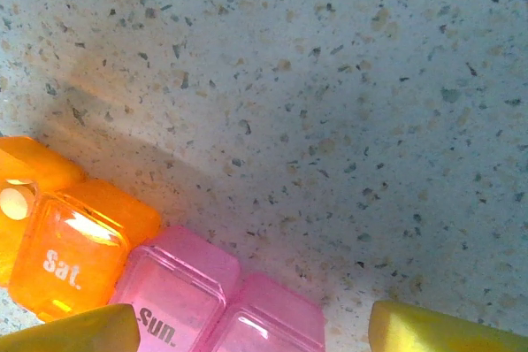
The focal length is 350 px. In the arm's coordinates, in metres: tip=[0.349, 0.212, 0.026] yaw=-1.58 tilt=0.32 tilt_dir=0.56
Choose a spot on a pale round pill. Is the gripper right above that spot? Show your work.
Pale round pill: at (15, 202)
Going straight down, the gripper lands at: (251, 318)
Error right in the image ≈ -0.073 m
Error up in the image ≈ 0.028 m
Image right, in the arm's axes = (cos(yaw), sin(yaw)) = (cos(-1.58), sin(-1.58)) = (-0.009, -1.000)
Image up, in the arm's axes = (-sin(yaw), cos(yaw)) = (1.000, -0.009)
Move = error right × image right + error up × image up = -0.073 × (-0.009, -1.000) + 0.028 × (1.000, -0.009) = (0.029, 0.073) m
Target = tip + move = (0.349, 0.212) + (0.029, 0.073) = (0.378, 0.285) m
Length of the move = √(0.029² + 0.073²) = 0.079 m
Lined up (within 0.02 m)? 0.079 ≥ 0.02, so no
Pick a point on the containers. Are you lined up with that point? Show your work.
Containers: at (166, 302)
Going straight down, the gripper lands at: (251, 318)
Error right in the image ≈ -0.022 m
Error up in the image ≈ 0.005 m
Image right, in the arm's axes = (cos(yaw), sin(yaw)) = (cos(-1.58), sin(-1.58)) = (-0.009, -1.000)
Image up, in the arm's axes = (-sin(yaw), cos(yaw)) = (1.000, -0.009)
Move = error right × image right + error up × image up = -0.022 × (-0.009, -1.000) + 0.005 × (1.000, -0.009) = (0.005, 0.022) m
Target = tip + move = (0.349, 0.212) + (0.005, 0.022) = (0.354, 0.234) m
Length of the move = √(0.005² + 0.022²) = 0.023 m
Lined up (within 0.02 m)? 0.023 ≥ 0.02, so no
